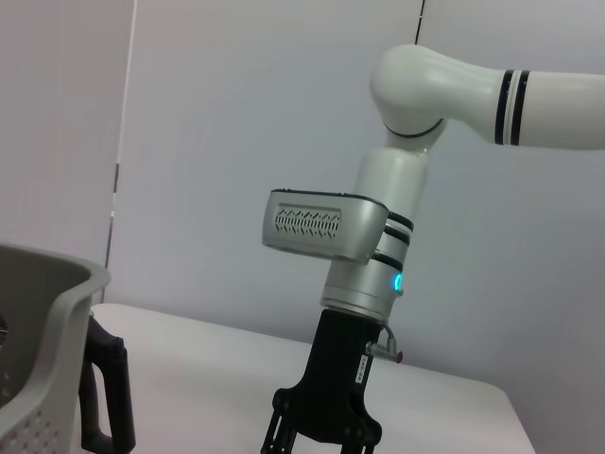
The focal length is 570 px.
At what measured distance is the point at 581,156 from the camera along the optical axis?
2.602 ft

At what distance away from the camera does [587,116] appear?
1.377 ft

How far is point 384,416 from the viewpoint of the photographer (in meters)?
0.654

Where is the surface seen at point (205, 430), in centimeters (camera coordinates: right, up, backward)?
(-8.7, -19.2, -55.5)

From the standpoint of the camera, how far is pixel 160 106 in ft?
2.778

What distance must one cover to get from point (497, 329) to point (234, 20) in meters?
0.581

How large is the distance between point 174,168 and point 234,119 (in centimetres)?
11.8

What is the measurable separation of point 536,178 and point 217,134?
454 mm

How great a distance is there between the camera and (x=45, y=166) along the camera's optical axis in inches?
28.05

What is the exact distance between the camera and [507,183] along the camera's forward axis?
31.91 inches

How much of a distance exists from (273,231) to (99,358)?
0.161 metres

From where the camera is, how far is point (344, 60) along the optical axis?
0.806 metres

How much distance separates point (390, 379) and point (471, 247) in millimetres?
223

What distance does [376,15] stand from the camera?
2.598ft

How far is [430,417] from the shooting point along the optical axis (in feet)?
2.209

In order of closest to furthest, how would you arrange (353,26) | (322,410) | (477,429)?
(322,410) → (477,429) → (353,26)

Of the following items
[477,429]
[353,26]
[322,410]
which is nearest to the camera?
[322,410]

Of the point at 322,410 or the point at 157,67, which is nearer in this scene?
the point at 322,410

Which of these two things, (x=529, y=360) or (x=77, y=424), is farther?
(x=529, y=360)

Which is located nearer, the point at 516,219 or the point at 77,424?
the point at 77,424

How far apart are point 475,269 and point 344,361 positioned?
18.01 inches

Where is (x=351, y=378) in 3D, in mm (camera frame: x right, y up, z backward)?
(41, -111, -434)

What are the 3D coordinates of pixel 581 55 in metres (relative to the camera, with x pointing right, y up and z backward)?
(0.378, 0.233, -0.771)
